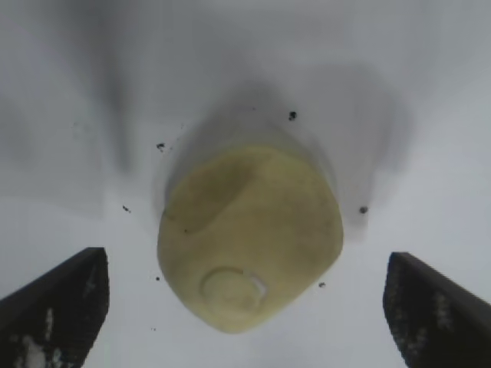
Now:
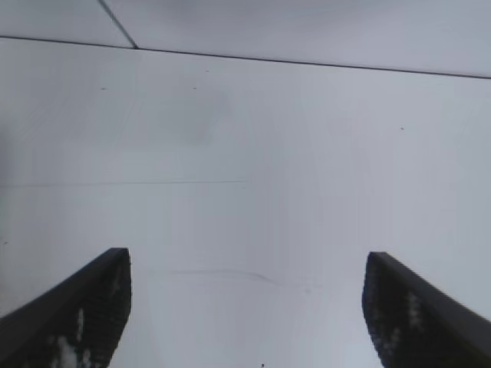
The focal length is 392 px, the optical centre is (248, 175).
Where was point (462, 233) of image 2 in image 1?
out of view
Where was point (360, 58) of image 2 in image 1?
out of view
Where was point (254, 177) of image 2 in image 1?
out of view
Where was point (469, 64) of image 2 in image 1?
out of view
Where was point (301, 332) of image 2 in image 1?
[366, 22]
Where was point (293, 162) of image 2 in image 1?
out of view
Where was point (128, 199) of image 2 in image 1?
out of view
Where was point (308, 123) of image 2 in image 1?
out of view
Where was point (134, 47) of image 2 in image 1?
out of view
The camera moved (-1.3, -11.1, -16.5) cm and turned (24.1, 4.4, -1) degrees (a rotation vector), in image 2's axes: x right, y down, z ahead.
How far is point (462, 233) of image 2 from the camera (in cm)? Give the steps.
In image 1: out of view, so can't triangulate
Depth by eye ≈ 30.6 cm
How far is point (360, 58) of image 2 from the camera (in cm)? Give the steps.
In image 1: out of view, so can't triangulate
Depth by eye ≈ 31.4 cm
